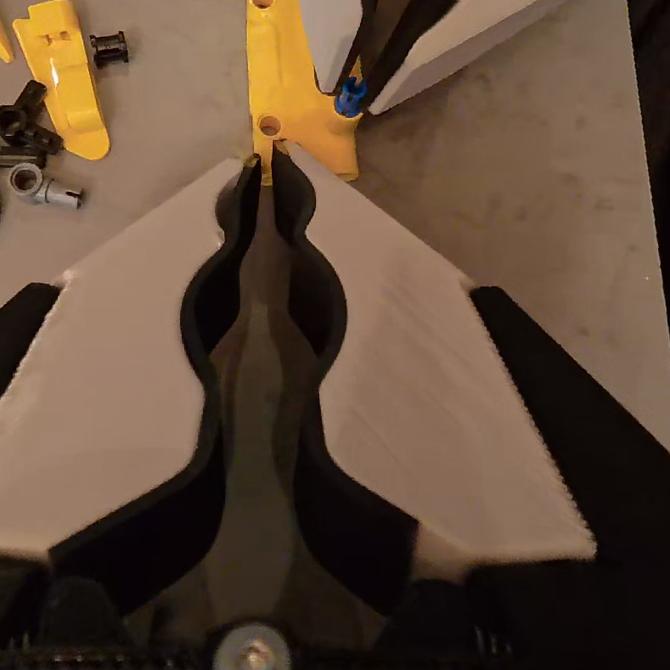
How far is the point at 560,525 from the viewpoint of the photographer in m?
0.073

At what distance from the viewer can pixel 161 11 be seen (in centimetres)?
15.5

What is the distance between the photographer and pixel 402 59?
11.8 centimetres

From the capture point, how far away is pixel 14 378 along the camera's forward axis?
80 millimetres

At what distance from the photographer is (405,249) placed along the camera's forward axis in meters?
0.105

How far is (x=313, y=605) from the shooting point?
148 millimetres

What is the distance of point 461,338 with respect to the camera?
0.301 ft

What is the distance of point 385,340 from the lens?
90 mm
